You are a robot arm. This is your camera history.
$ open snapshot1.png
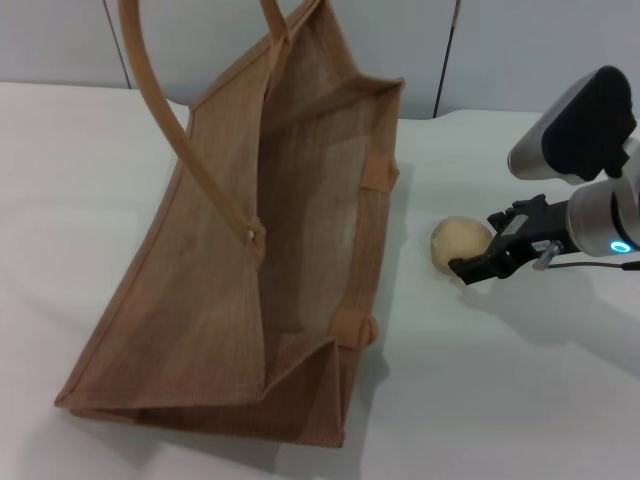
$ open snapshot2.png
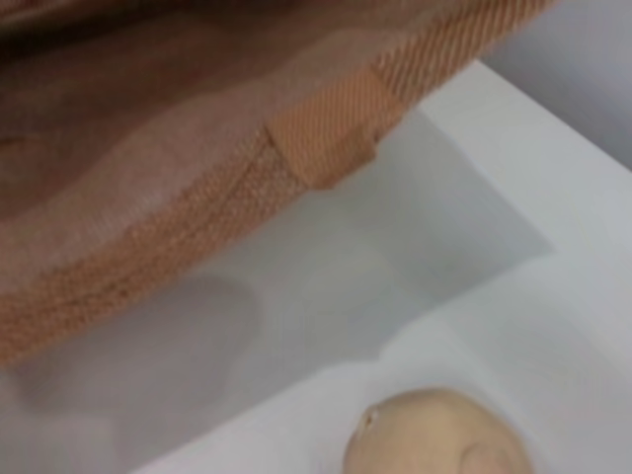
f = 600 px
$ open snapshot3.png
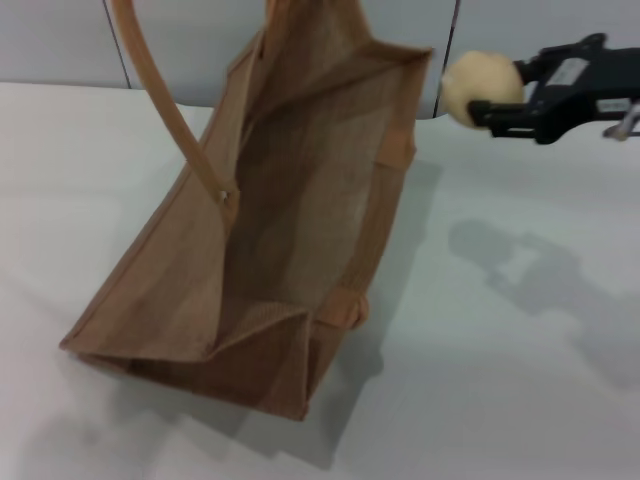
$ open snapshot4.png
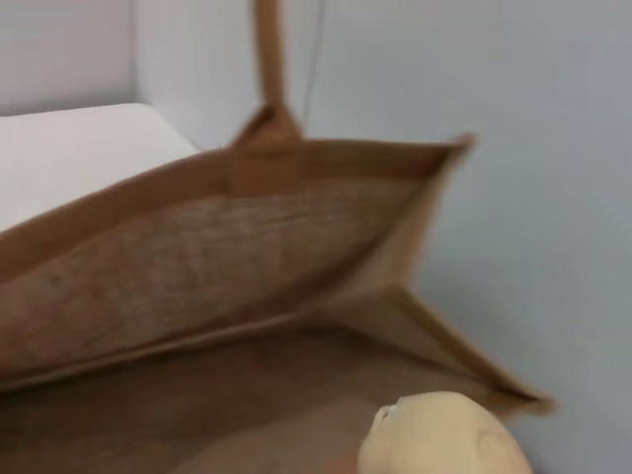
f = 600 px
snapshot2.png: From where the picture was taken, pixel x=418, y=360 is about 24.6 centimeters away.
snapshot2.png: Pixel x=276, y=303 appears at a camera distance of 25.7 centimeters.
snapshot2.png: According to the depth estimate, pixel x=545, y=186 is 31.2 centimeters from the camera.
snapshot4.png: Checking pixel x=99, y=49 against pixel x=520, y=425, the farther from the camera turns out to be pixel x=99, y=49.
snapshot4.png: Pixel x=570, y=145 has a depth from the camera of 37.3 centimeters.
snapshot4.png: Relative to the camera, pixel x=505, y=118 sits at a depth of 40.6 centimeters.
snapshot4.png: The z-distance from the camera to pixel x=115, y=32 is 82.3 centimeters.
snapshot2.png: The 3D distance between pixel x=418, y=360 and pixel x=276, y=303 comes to 6.4 centimeters.
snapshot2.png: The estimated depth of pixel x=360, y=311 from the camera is 25.8 centimeters.
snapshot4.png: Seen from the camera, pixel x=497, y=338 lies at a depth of 45.8 centimeters.
